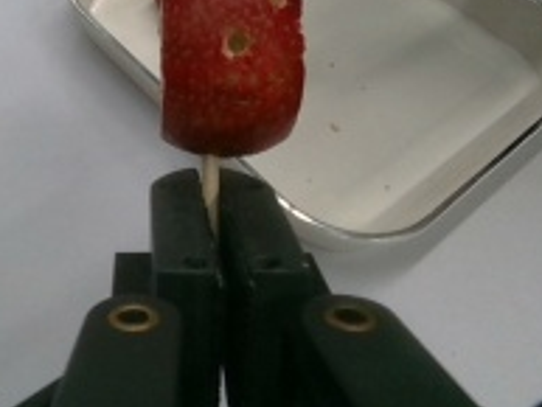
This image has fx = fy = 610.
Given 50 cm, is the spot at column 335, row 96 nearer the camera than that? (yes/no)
Yes

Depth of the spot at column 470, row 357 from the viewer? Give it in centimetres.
18.0 cm

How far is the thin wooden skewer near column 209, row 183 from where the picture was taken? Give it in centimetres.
9.7 cm

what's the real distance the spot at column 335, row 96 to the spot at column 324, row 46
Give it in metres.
0.026 m

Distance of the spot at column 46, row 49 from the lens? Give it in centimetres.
20.2 cm

